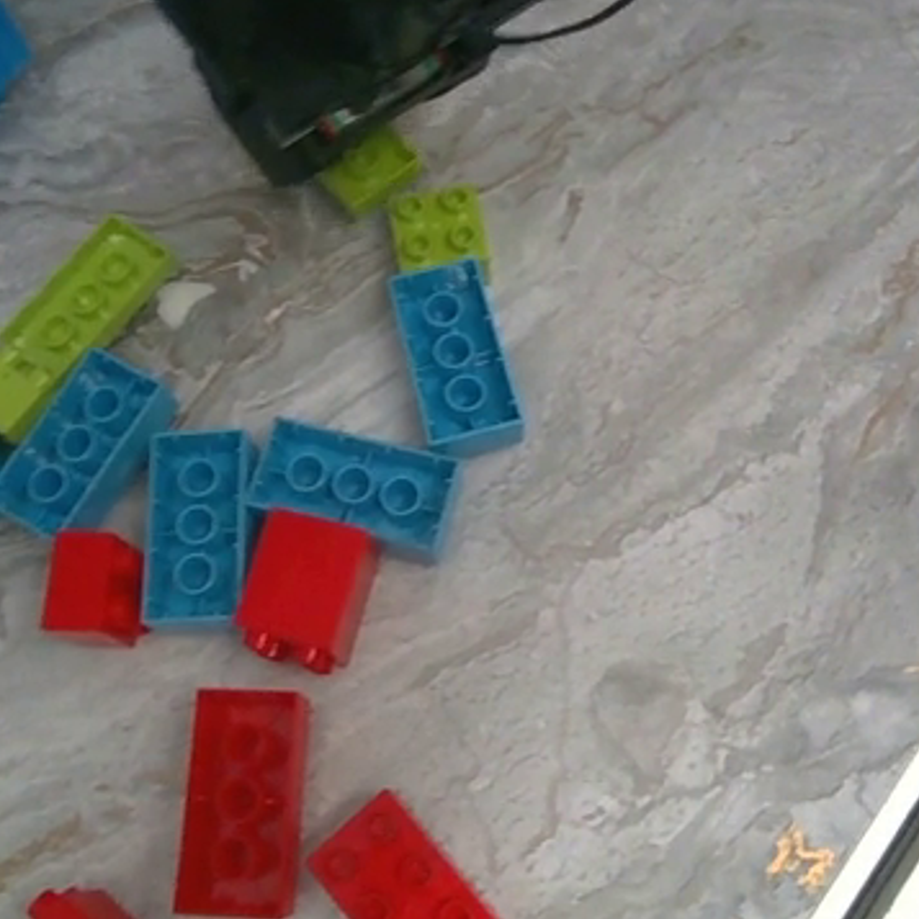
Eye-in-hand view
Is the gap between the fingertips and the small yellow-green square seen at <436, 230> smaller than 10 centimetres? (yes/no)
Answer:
No.
